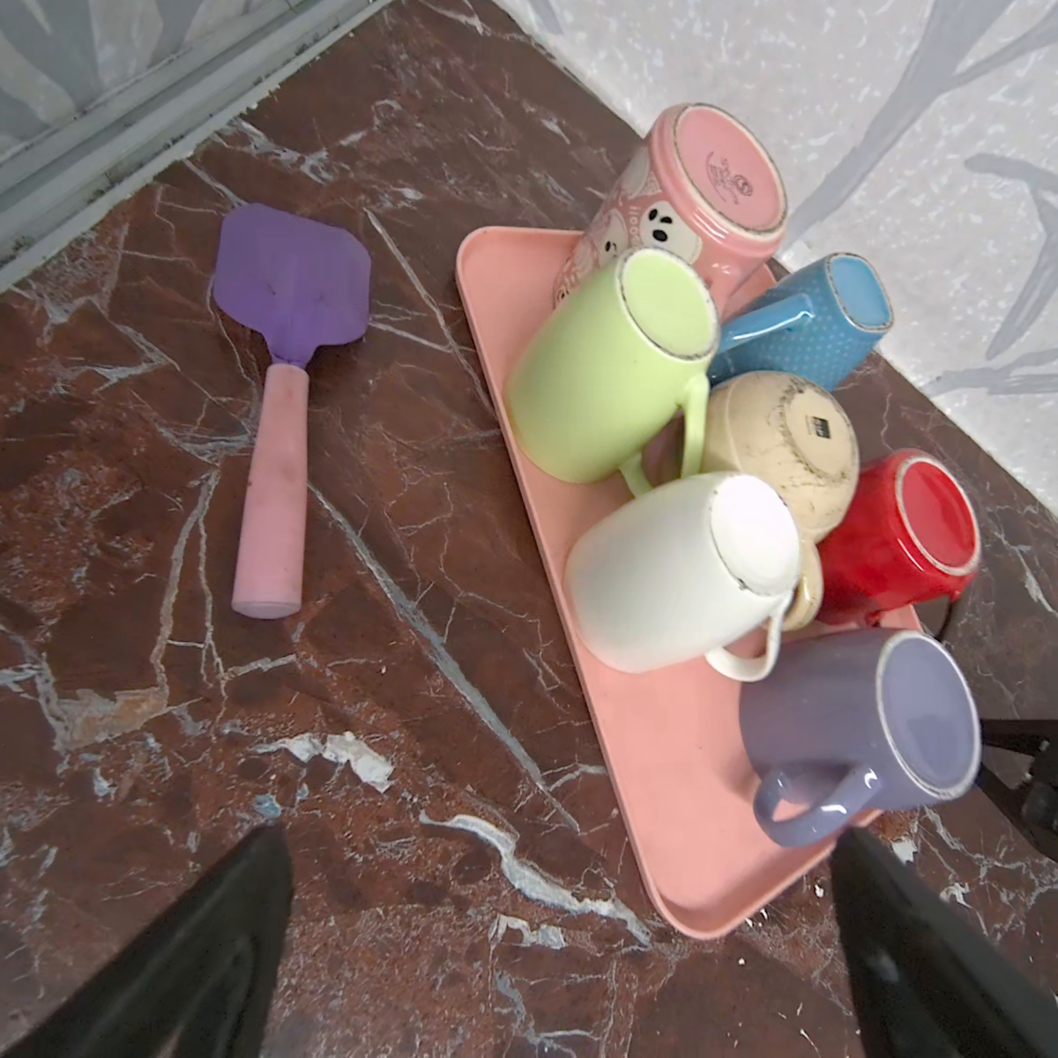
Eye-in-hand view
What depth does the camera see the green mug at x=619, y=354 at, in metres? ~0.26 m
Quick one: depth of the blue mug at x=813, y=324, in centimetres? ~30 cm
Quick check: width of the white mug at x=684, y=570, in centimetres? ~11 cm
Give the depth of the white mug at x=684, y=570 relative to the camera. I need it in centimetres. ~25 cm
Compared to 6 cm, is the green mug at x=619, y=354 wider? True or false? True
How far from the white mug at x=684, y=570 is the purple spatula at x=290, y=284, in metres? ~0.22 m
